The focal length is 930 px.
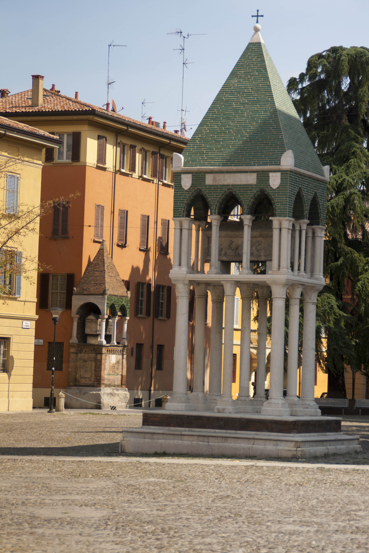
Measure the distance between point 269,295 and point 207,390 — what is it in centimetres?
2323

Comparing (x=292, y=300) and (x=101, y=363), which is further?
(x=101, y=363)

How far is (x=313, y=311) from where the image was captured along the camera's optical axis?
2122 cm

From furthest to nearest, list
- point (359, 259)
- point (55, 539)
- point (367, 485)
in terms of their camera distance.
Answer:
point (359, 259)
point (367, 485)
point (55, 539)

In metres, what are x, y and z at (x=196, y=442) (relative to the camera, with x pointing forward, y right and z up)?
(18.88, 0.24, -3.38)

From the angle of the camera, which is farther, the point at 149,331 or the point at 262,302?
the point at 149,331

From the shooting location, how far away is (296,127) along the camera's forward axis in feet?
69.2

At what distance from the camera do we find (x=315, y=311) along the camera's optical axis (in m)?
21.5

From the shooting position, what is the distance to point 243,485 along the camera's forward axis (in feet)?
46.1

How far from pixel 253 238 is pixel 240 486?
8.04 meters

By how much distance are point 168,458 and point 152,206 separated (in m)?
31.5

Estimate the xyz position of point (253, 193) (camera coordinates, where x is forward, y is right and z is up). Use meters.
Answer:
(19.89, 1.48, 1.78)

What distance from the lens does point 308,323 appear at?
21.1m

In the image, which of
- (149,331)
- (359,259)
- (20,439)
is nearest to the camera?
(20,439)

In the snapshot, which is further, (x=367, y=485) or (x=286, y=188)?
(x=286, y=188)

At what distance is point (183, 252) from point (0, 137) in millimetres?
17444

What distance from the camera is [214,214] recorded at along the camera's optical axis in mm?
20203

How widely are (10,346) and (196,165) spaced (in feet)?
59.3

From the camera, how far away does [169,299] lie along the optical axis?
49875mm

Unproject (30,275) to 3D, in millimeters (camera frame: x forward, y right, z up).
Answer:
(36125, -6007, 25)

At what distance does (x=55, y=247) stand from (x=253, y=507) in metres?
33.0

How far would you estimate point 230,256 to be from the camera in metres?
20.9

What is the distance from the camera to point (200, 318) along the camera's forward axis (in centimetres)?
2127
